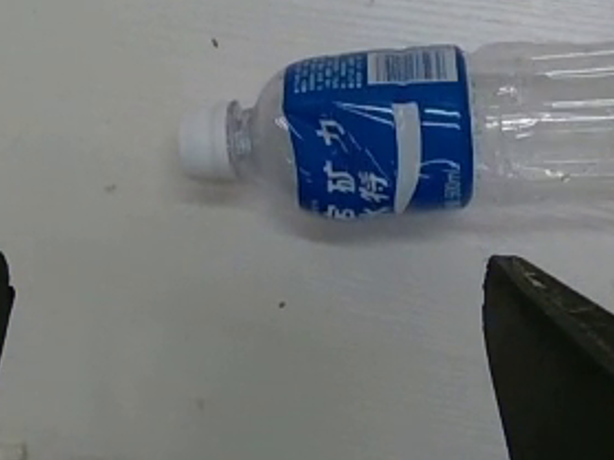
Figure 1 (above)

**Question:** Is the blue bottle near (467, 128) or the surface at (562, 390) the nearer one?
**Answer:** The closer one is the surface at (562, 390).

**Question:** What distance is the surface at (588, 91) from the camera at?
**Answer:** It's 0.368 m away.

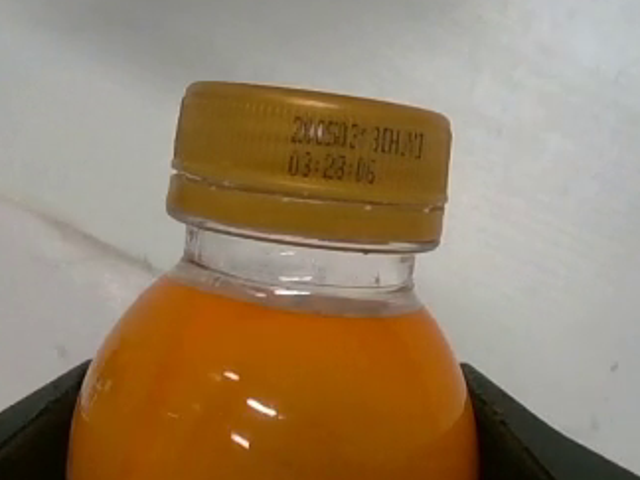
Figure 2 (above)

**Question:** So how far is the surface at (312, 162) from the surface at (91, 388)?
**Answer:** Roughly 0.045 m in a straight line.

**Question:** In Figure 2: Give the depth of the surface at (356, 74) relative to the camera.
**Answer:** It's about 0.287 m away.

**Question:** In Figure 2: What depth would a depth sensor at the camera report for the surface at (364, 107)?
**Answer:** Around 0.104 m.

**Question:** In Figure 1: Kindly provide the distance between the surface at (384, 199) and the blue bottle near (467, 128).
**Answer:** Roughly 0.040 m in a straight line.

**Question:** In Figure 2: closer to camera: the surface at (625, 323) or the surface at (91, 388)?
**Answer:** The surface at (91, 388) is nearer the lens.

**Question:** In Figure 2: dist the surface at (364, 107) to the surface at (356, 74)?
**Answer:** Roughly 0.188 m in a straight line.

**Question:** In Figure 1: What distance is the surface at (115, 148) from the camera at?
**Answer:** Roughly 0.390 m from the viewpoint.

